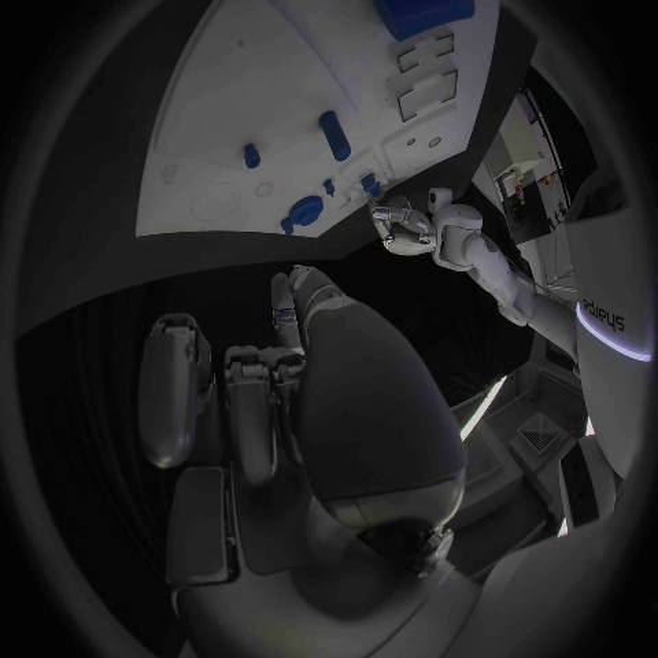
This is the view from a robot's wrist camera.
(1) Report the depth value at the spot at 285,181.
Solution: ~21.1 cm.
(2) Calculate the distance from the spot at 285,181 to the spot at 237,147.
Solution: ~9.5 cm.
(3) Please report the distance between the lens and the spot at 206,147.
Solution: ~10.7 cm.
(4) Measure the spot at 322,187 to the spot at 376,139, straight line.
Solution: ~10.1 cm.
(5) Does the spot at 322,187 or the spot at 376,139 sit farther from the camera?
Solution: The spot at 322,187.
